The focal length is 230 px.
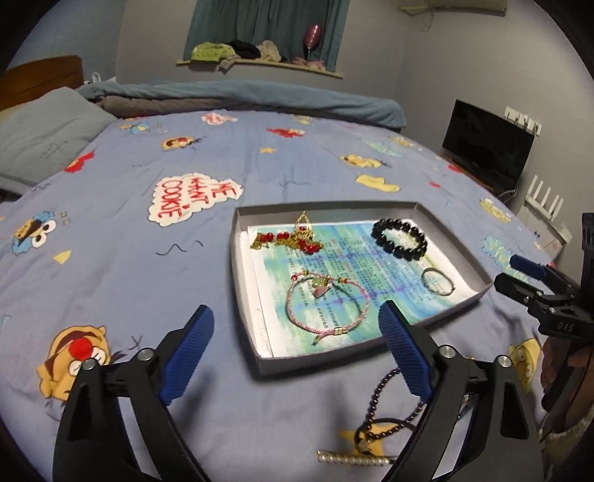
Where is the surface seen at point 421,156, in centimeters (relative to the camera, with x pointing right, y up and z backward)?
(50.4, 35.7, -77.5)

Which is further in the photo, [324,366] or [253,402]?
[324,366]

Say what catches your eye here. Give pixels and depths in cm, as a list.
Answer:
- tray (451, 237): 28.5 cm

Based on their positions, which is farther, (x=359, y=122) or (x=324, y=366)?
(x=359, y=122)

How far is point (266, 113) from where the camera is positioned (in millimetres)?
924

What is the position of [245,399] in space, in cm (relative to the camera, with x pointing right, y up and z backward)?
(-3.8, -11.3, -13.7)

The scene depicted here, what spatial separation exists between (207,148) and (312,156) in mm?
260

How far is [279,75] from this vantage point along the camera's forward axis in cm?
173.5

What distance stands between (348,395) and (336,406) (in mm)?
13

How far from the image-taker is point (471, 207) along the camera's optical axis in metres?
0.482

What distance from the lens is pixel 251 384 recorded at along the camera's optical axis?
0.147 metres

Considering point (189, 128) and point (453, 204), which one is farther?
point (189, 128)

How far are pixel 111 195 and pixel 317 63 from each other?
7.962 feet

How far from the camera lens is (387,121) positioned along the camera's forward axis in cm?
108.4

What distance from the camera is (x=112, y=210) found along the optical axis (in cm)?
26.5

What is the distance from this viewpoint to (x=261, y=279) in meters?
0.228

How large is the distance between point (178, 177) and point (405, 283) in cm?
40.4

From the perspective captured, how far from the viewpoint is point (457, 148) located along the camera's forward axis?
1.293 m
